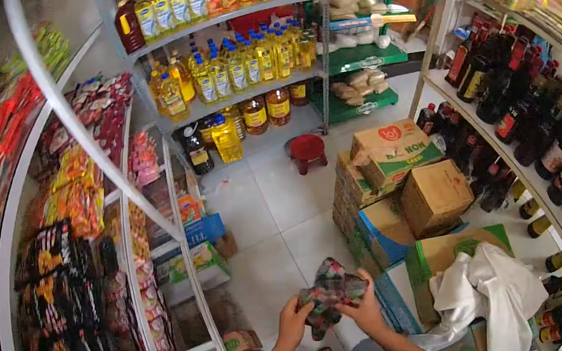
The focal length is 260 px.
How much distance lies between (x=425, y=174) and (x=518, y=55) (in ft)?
1.77

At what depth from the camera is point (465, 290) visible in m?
0.47

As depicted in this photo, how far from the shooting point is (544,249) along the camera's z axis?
26.47 inches

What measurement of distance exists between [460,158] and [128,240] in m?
1.20

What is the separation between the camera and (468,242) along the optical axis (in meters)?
0.62

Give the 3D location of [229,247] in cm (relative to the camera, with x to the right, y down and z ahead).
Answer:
(-30.9, 40.4, 145.7)

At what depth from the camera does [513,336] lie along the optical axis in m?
0.35

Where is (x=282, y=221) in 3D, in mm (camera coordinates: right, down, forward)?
(7, 265, 1521)

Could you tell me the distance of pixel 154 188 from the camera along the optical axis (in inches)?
57.69

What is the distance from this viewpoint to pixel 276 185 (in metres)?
1.67

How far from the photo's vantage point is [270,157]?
179.6 centimetres

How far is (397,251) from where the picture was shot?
0.80m

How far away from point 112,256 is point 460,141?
1.45 meters

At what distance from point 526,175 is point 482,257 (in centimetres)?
30.6

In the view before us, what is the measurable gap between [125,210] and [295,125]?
1332 mm

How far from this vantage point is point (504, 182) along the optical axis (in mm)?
834

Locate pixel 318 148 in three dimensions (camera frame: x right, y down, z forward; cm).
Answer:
(24.0, -17.8, 169.0)

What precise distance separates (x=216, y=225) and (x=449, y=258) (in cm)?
105.1
